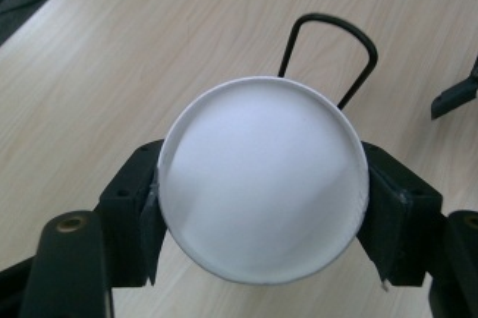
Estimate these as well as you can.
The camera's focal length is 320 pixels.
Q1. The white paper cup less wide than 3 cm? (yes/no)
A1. no

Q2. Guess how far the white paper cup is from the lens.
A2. 8.5 cm

